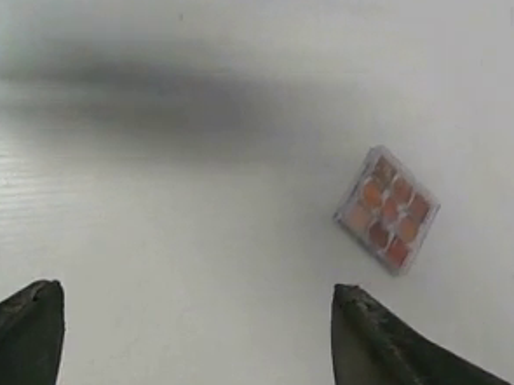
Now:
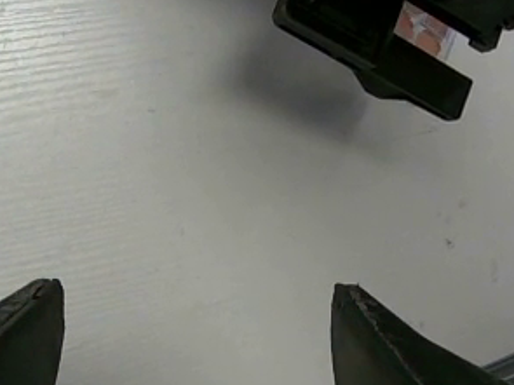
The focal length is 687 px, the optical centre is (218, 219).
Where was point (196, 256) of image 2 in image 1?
[226, 367]
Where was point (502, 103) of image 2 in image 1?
[474, 259]
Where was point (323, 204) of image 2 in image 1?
[329, 331]
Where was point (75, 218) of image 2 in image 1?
[136, 327]
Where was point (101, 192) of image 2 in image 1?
[158, 307]
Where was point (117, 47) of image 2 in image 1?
[181, 192]
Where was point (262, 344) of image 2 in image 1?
out of view
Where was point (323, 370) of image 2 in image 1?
out of view
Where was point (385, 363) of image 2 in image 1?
on the gripper
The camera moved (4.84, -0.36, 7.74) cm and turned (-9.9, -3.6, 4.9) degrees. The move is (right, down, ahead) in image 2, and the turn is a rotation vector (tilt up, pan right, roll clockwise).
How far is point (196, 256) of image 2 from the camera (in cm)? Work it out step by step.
Match in image 1: (226, 367)
Lens distortion: small
Without the rotation = (226, 367) rotated by (9.9, 3.6, -4.9) degrees = (276, 243)
Disparity in x = 276 − 196 = 80 px
Pixels from centre = 276 − 218 = 58 px
Depth = (focal length × move right − pixels from centre × move ahead) / disparity = (687 × 4.84 − 58 × 7.74) / 80 = (3325.08 − 448.92) / 80 = 2876.16 / 80 = 36.0 cm
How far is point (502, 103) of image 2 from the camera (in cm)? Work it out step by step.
Match in image 1: (474, 259)
Lens distortion: small
Without the rotation = (474, 259) rotated by (9.9, 3.6, -4.9) degrees = (524, 115)
Disparity in x = 524 − 502 = 22 px
Pixels from centre = 524 − 218 = 306 px
Depth = (focal length × move right − pixels from centre × move ahead) / disparity = (687 × 4.84 − 306 × 7.74) / 22 = (3325.08 − 2368.44) / 22 = 956.64 / 22 = 43.5 cm
